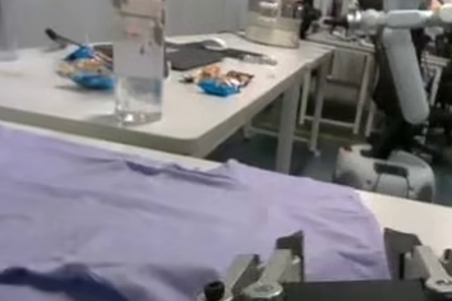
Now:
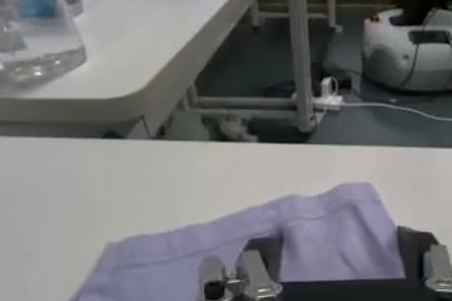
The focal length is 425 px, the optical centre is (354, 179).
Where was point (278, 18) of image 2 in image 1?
[267, 135]
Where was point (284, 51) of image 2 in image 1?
[269, 164]
